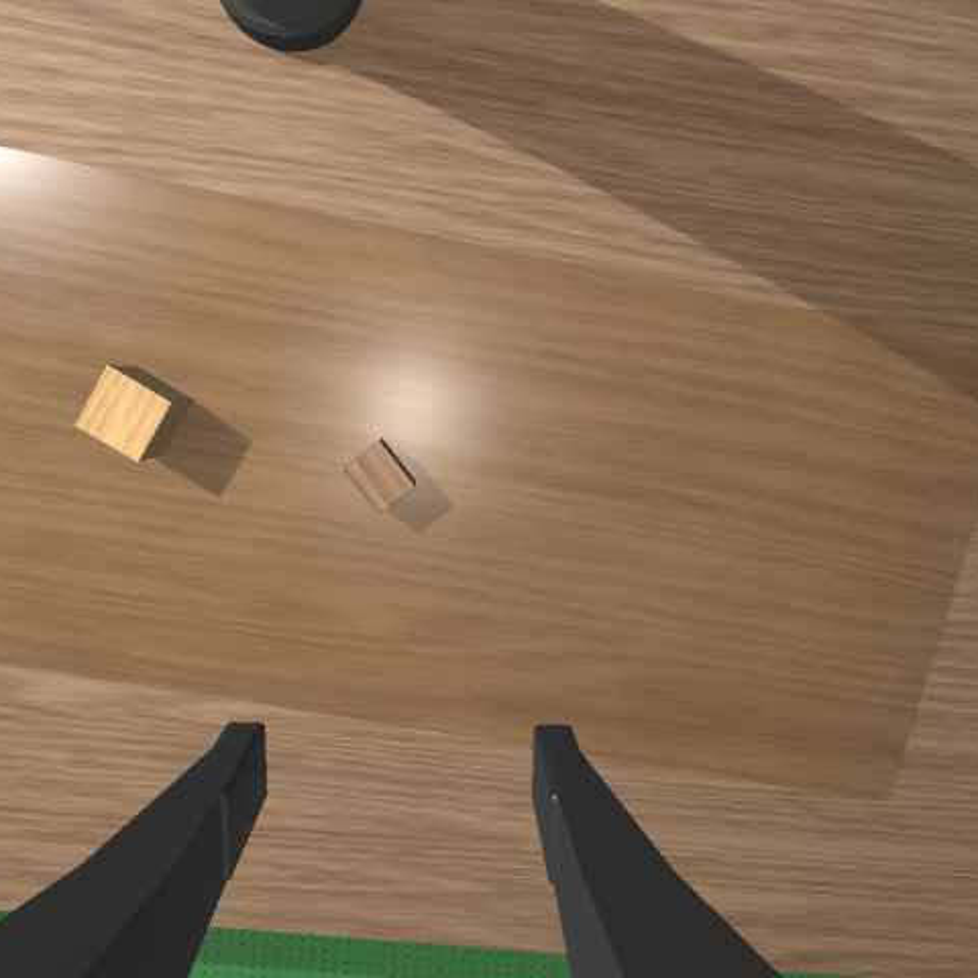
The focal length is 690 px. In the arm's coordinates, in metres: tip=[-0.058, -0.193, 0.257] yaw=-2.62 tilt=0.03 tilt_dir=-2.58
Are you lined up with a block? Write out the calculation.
Block: at (379, 475)
Spot straight below the gripper: (416, 506)
Error right in the picture: about -0.022 m
Error up in the picture: about 0.024 m
Picture right, in the arm's axes = (cos(yaw), sin(yaw)) = (cos(-2.62), sin(-2.62)) = (-0.867, -0.498)
Picture up, in the arm's axes = (-sin(yaw), cos(yaw)) = (0.498, -0.867)
Move = error right * picture right + error up * picture up = -0.022 * (-0.867, -0.498) + 0.024 * (0.498, -0.867) = (0.031, -0.010) m
New position = tip + move = (-0.058, -0.193) + (0.031, -0.010) = (-0.027, -0.203) m
Length of the move = sqrt(0.031^2 + (-0.010)^2) = 0.033 m
Lined up (within 0.02 m)? 0.033 >= 0.02, so no
